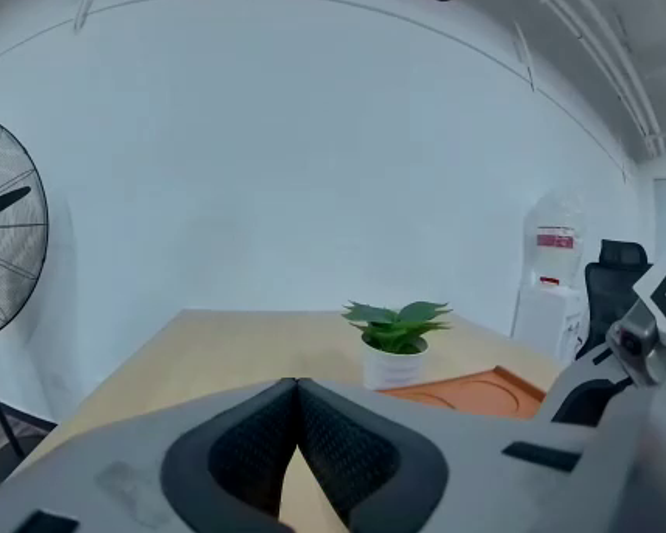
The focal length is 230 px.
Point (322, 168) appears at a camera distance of 76.7 centimeters.
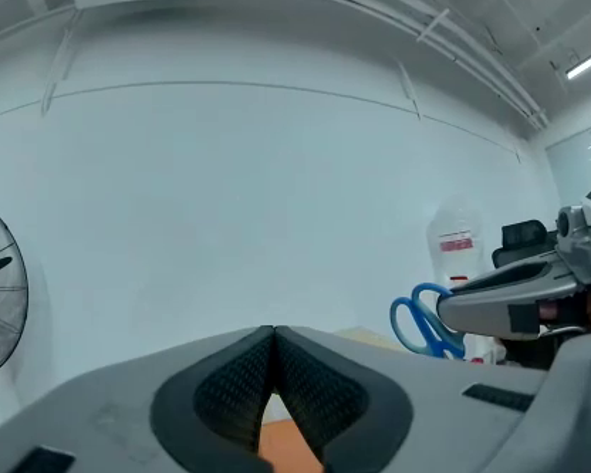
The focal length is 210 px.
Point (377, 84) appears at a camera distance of 136.8 centimeters.
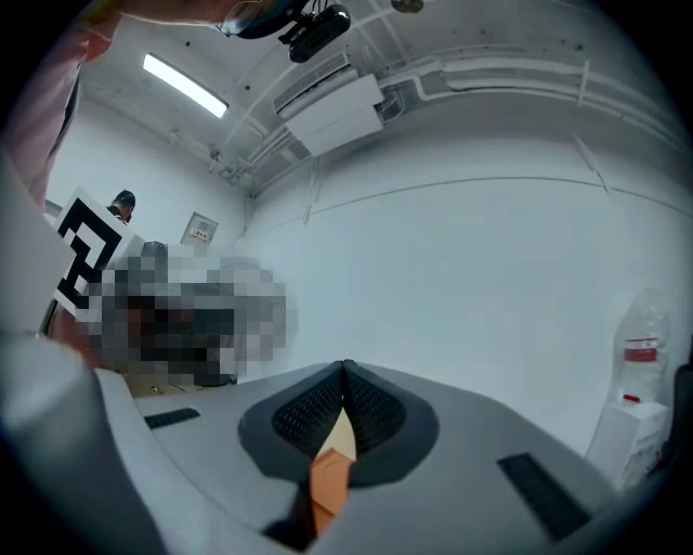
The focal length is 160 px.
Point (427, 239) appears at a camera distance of 88.2 centimeters.
